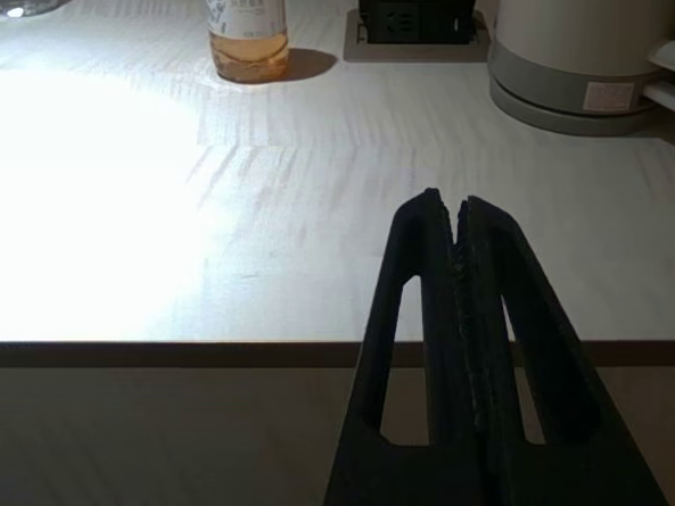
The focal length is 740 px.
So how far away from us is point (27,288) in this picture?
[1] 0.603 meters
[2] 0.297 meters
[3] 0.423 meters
3
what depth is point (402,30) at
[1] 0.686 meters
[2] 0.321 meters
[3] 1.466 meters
1
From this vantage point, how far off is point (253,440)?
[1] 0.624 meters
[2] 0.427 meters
2
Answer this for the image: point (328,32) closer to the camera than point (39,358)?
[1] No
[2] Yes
1
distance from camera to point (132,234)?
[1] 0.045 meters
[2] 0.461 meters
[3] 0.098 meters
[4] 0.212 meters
2
